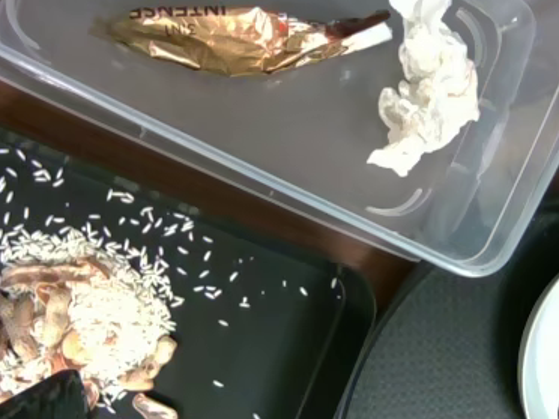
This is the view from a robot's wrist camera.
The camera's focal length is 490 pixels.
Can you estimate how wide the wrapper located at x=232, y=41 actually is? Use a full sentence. The wrapper located at x=232, y=41 has a width of 36 millimeters.
